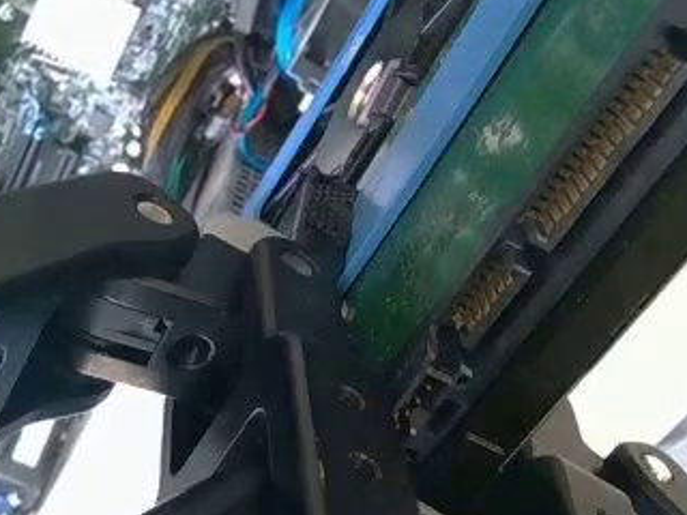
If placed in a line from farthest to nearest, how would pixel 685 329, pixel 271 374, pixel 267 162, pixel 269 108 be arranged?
pixel 685 329
pixel 267 162
pixel 269 108
pixel 271 374

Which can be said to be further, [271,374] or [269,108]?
[269,108]

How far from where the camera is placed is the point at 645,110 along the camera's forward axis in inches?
3.50

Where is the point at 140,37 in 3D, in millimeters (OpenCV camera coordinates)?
(-99, -107, 419)

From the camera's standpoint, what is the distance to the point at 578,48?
0.327 feet

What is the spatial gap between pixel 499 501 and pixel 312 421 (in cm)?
3.8

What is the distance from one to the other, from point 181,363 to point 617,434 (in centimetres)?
52.1

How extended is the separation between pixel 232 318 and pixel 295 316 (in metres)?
0.01

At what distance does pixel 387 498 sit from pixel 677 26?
0.180 feet

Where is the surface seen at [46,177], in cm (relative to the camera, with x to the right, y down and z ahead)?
(-15.8, -4.2, 45.2)

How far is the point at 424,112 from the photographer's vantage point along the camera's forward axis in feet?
0.43

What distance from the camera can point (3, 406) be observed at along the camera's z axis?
0.323 feet

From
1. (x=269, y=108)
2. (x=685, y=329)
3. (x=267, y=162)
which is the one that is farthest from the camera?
(x=685, y=329)

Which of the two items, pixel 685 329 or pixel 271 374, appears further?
pixel 685 329

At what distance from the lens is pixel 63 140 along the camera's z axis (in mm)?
445

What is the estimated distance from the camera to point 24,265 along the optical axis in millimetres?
86

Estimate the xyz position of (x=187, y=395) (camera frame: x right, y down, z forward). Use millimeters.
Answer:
(-20, 18, 110)

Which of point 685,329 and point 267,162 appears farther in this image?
point 685,329

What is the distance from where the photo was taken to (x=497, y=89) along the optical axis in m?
0.12

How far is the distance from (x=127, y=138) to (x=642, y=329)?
330mm

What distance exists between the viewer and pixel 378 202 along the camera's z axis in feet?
0.43

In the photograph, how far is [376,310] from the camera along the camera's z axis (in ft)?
0.39

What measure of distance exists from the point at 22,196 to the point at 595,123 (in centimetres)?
6.5
